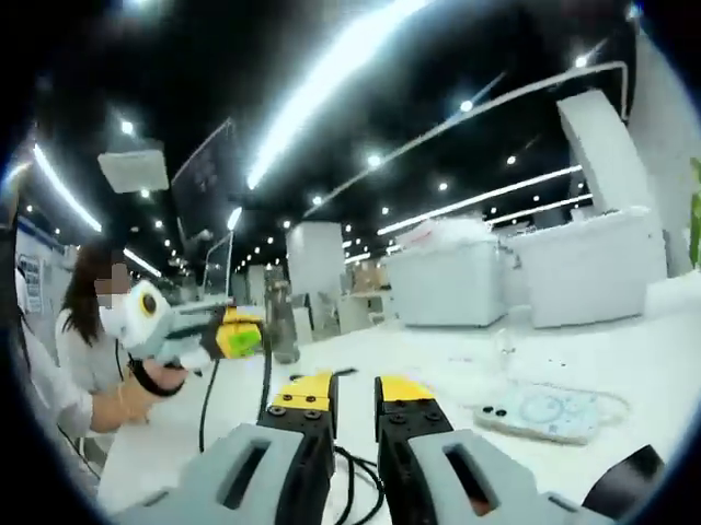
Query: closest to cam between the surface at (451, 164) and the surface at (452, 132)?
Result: surface at (452, 132)
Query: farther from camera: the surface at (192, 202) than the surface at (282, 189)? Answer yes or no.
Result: No
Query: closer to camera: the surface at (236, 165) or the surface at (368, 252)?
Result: surface at (236, 165)
